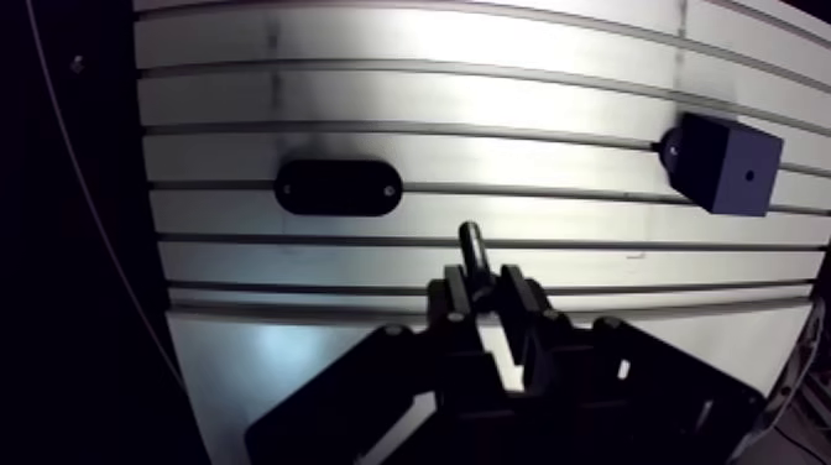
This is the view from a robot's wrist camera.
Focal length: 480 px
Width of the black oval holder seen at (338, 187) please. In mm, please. Roughly 45 millimetres
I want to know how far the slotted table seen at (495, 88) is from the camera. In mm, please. Roughly 357 millimetres
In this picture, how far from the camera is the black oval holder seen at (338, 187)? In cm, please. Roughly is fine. Roughly 37 centimetres
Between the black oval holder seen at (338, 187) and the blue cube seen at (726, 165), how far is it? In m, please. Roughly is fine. Roughly 0.32 metres
